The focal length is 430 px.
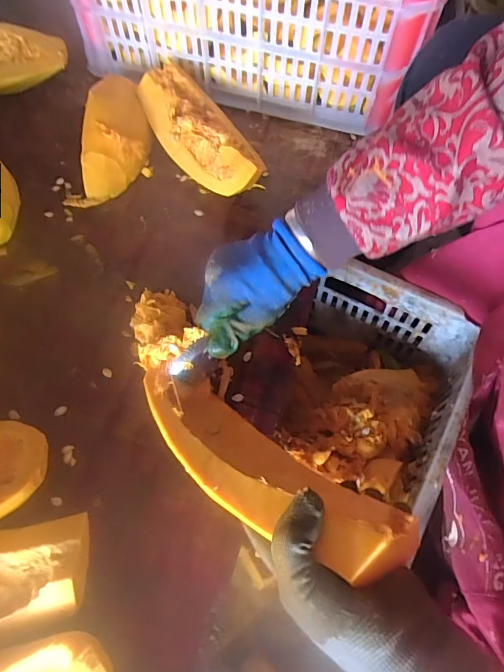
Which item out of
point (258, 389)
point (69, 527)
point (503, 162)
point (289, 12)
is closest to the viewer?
point (503, 162)

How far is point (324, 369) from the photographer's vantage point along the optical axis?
2.343 ft

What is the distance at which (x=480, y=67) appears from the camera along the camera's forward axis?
29.1 cm

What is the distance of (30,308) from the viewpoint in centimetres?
48.0

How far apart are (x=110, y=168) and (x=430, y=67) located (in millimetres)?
385

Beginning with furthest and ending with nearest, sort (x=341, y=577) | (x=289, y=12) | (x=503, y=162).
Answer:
(x=289, y=12) > (x=503, y=162) > (x=341, y=577)

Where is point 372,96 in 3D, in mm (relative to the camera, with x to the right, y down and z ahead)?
(164, -327, 593)

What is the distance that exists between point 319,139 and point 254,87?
12.1 centimetres

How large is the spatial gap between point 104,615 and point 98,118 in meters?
0.547

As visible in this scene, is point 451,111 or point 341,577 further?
point 451,111

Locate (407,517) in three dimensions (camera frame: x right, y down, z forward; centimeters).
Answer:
(9.9, 11.6, 27.7)

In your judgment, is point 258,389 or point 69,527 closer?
point 69,527

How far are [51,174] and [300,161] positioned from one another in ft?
1.127

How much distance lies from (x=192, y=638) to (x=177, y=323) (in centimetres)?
27.7

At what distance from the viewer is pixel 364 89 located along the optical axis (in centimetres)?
59.7

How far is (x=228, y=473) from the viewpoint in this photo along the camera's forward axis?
0.317 m

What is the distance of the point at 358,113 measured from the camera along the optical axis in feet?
2.065

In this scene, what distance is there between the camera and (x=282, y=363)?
1.552 feet

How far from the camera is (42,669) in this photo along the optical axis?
0.289 m

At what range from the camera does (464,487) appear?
1.104 ft

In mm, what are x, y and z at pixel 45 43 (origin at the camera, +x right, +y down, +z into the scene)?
(-296, -421, 625)

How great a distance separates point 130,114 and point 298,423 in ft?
1.529

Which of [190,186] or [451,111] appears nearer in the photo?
[451,111]
